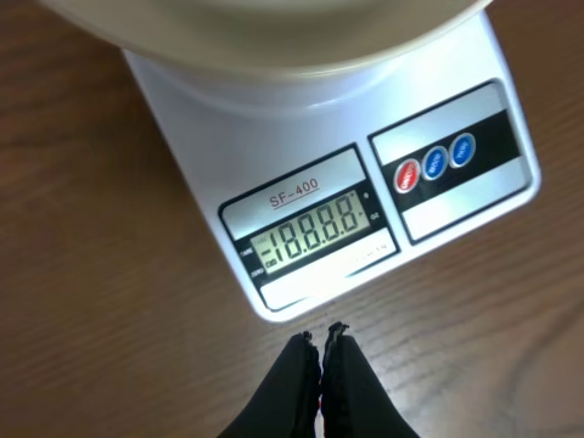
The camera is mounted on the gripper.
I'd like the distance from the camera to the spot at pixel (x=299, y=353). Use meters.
0.083
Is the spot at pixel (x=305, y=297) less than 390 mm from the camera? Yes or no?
yes
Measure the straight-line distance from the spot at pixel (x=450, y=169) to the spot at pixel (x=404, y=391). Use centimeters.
11.6
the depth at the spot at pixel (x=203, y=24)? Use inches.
6.2
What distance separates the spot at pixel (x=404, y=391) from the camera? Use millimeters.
201
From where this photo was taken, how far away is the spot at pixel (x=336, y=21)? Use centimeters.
15.8
